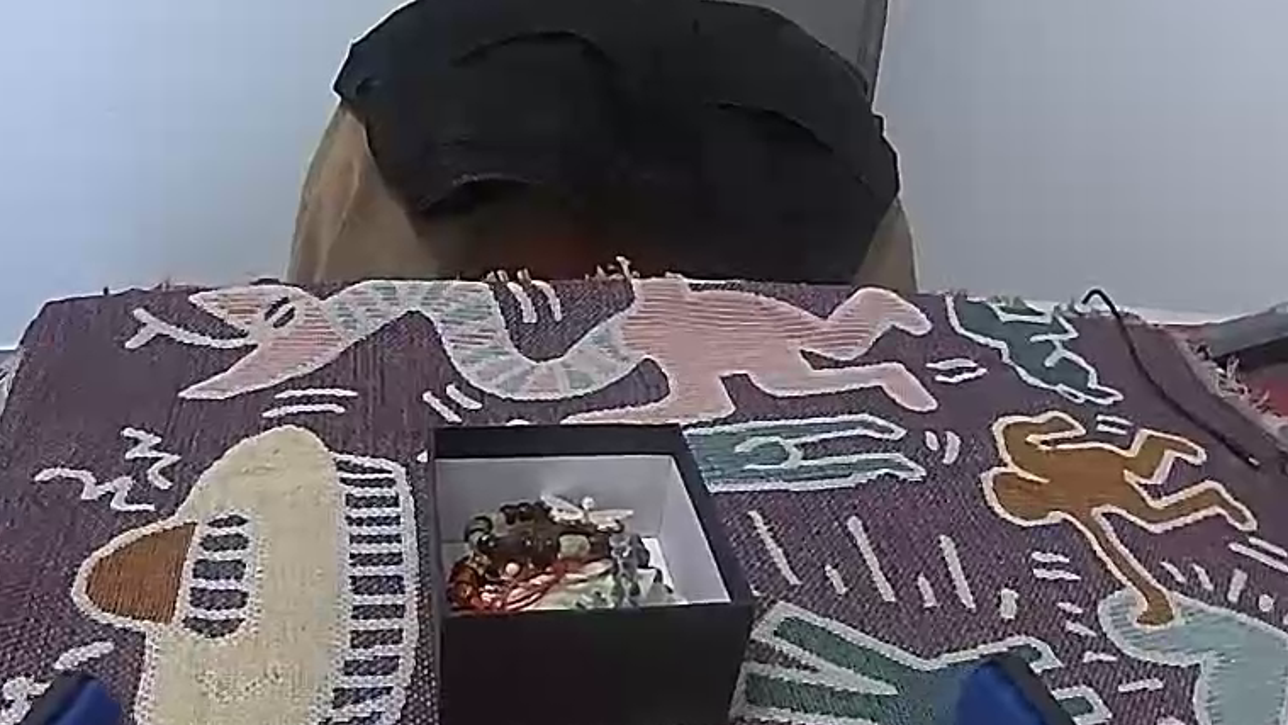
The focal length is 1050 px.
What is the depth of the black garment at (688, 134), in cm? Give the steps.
True size ≈ 47.6 cm
Opposite edges: (344, 67), (896, 175)
Size in the image = sqrt((896 - 344)^2 + (175 - 67)^2) = 562 px
Distance from the camera = focal length * true size / size in the image = 1050 * 47.6 / 562 = 88.9 cm
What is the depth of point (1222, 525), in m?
0.489
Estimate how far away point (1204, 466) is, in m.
0.546
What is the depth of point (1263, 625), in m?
0.412
